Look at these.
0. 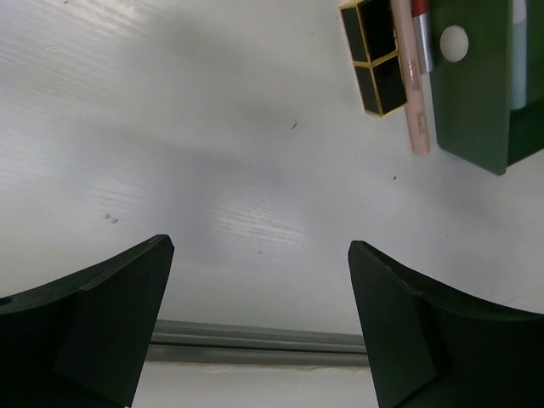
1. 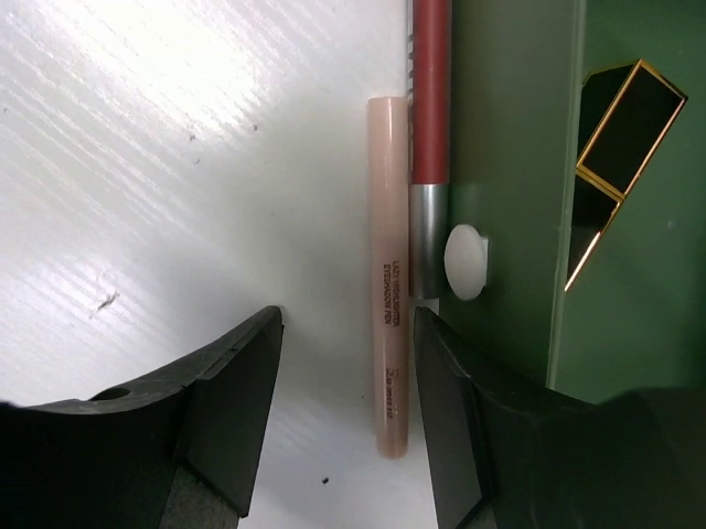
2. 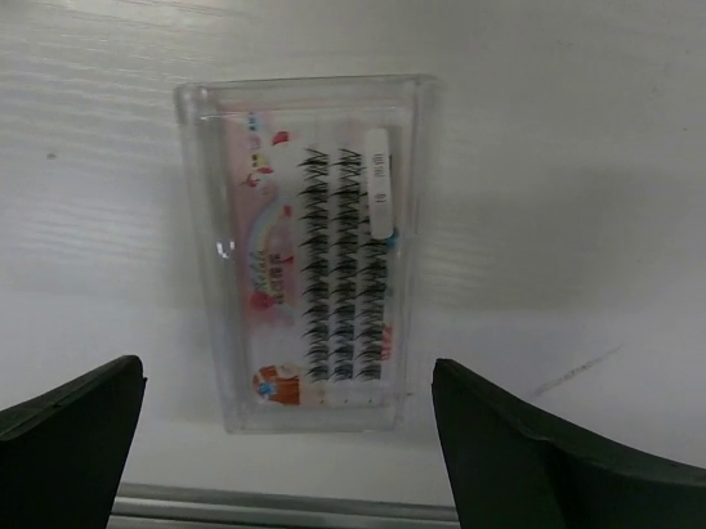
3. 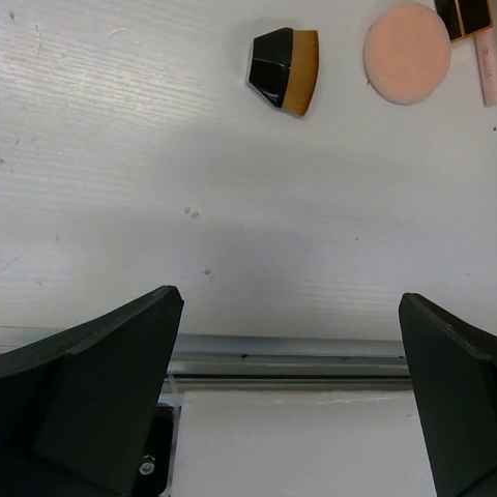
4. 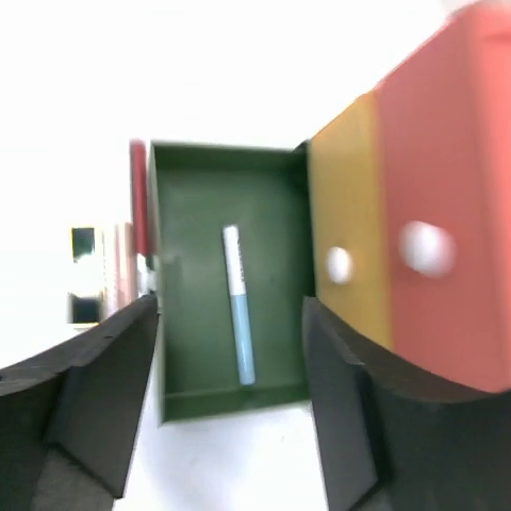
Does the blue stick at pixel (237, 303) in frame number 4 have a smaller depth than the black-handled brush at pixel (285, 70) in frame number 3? no
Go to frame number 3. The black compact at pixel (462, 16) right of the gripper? yes
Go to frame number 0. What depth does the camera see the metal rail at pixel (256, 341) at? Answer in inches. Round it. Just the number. 13
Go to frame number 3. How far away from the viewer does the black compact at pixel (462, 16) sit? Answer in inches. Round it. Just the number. 10
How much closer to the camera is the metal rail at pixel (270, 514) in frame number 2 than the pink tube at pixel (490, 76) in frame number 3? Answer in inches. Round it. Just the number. 2
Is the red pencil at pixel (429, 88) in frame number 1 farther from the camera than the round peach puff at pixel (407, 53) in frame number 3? no
